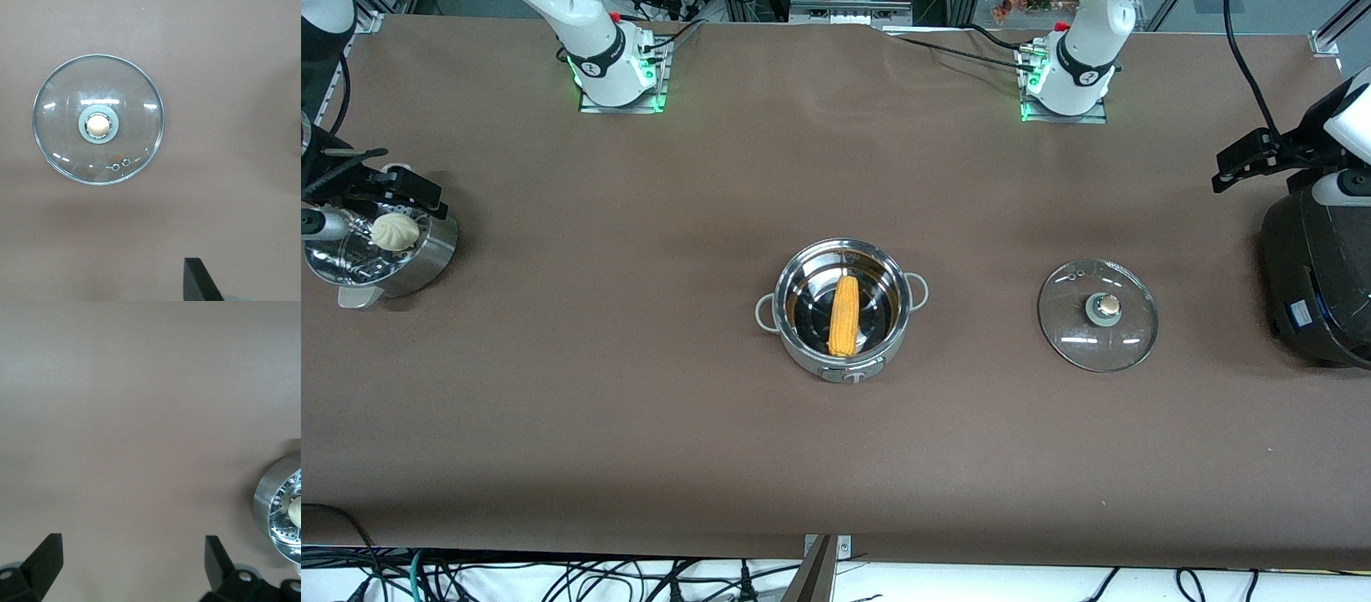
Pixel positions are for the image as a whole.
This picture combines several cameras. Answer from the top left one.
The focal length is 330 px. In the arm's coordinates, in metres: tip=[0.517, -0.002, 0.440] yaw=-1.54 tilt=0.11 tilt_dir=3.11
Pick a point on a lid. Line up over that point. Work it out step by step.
Lid: pixel (98, 120)
Spot straight below the gripper: (105, 130)
Gap right in the picture: about -0.010 m
Gap up in the picture: about 0.018 m
Picture right, in the arm's axes = (cos(yaw), sin(yaw)) = (cos(-1.54), sin(-1.54)) = (0.031, -1.000)
Picture up, in the arm's axes = (-sin(yaw), cos(yaw)) = (1.000, 0.031)
Move = gap right * picture right + gap up * picture up = -0.010 * (0.031, -1.000) + 0.018 * (1.000, 0.031) = (0.018, 0.011) m
Goal = tip + move = (0.517, -0.002) + (0.018, 0.011) = (0.535, 0.009) m
Length of the move = sqrt(0.018^2 + 0.011^2) = 0.021 m
Lined up already (within 0.02 m)? 0.021 >= 0.02, so no
